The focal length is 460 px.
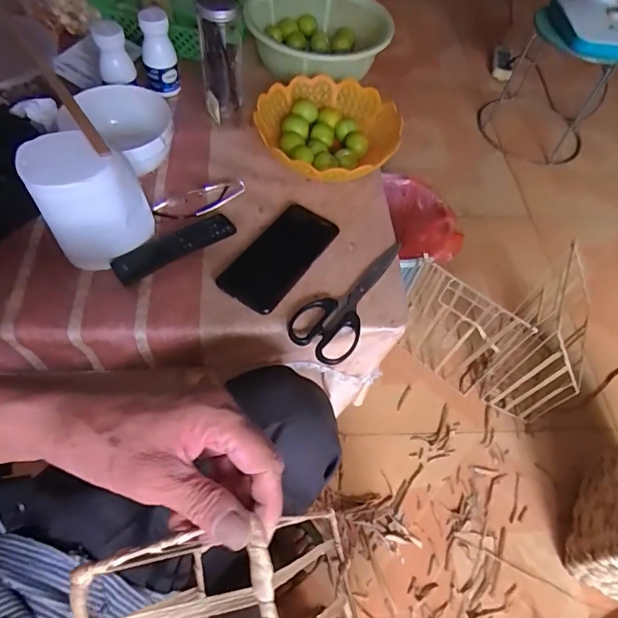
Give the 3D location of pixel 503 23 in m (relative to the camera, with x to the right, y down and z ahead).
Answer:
(0.750, -1.101, 1.770)

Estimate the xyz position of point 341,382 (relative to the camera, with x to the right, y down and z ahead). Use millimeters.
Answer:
(42, 95, 598)

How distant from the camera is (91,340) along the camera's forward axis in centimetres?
50.3

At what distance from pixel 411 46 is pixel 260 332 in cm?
138.5

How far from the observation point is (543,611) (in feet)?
2.52

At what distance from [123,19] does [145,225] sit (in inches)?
17.33

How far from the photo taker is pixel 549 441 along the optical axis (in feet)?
3.02

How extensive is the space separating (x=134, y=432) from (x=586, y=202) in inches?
56.15

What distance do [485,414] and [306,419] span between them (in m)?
0.65

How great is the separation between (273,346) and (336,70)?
0.46 metres

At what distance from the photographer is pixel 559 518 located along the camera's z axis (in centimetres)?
84.5

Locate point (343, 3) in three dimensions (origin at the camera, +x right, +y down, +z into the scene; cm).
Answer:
(6.1, -54.2, 81.5)

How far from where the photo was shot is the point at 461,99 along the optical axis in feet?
4.80

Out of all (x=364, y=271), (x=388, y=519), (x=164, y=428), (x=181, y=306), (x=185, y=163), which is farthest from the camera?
(x=388, y=519)

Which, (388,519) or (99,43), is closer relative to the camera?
(99,43)

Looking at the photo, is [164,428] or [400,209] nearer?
[164,428]

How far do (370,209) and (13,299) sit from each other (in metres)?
0.44

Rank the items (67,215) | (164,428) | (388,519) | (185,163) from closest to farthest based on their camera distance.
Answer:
(164,428), (67,215), (185,163), (388,519)

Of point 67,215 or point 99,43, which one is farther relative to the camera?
point 99,43

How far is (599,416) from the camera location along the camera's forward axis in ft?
3.17

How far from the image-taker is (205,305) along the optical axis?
0.51m

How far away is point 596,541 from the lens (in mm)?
723

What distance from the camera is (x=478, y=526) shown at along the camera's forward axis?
0.83 meters
